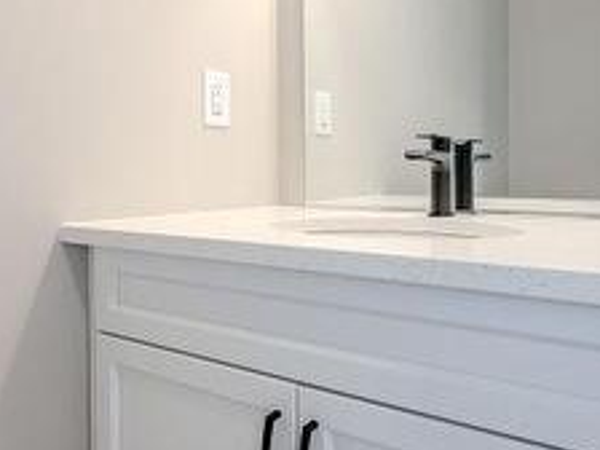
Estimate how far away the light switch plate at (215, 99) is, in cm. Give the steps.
Endpoints: (217, 70), (216, 128)
Physical size ≈ 13.0 cm
Size in pixels = √((217 − 216)² + (128 − 70)²) = 58 px
Focal length ≈ 680 px
Distance = focal length × physical size ÷ size in pixels = 680 × 13.0 ÷ 58 = 152.4 cm
